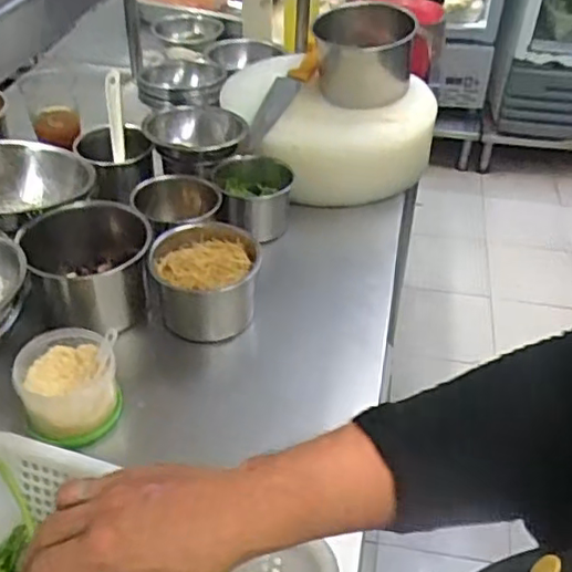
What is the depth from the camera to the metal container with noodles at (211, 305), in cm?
83.8
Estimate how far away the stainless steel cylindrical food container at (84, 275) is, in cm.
84.0
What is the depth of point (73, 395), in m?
0.68
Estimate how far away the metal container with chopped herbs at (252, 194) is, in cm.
97.8
